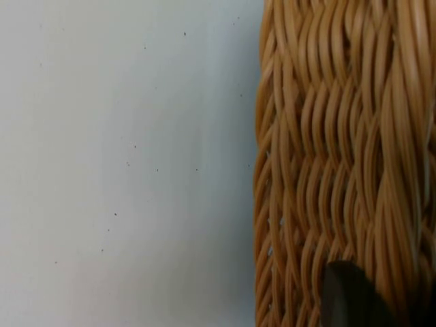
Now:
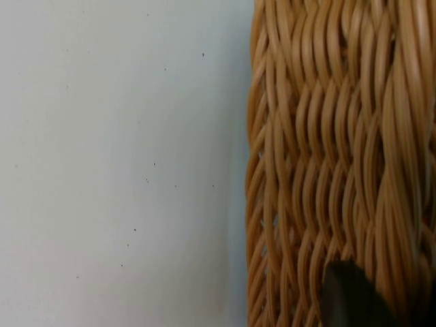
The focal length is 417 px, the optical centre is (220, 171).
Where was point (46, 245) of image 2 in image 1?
[23, 230]
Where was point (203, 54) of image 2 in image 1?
[186, 34]
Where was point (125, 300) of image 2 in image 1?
[106, 285]
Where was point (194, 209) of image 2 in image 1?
[178, 193]
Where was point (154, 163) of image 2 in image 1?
[136, 146]
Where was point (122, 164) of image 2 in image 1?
[102, 147]
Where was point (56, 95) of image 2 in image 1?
[30, 74]
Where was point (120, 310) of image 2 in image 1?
[102, 296]
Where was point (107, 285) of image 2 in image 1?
[88, 271]
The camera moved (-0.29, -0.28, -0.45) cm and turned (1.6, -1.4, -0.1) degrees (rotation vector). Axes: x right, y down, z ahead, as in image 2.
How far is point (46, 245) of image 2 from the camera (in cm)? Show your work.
In image 1: (23, 230)
Lens distortion: small
Corrected for the turn = (23, 230) rotated by (-1.6, 1.4, 0.1) degrees = (34, 241)
Parallax in x = 34 − 46 = -12 px
Pixels from centre = 34 − 220 = -186 px
Depth = (focal length × move right − pixels from centre × move ahead) ÷ parallax = (417 × (-0.29) − (-186) × (-0.45)) ÷ (-12) = (-120.93 − 83.7) ÷ (-12) = -204.63 ÷ (-12) = 17.1 cm
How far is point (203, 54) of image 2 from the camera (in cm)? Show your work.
In image 1: (186, 34)
Lens distortion: small
Corrected for the turn = (186, 34) rotated by (-1.6, 1.4, 0.1) degrees = (197, 47)
Parallax in y = 47 − 54 = -7 px, too small to triangulate
Estimated depth ≈ 22.2 cm
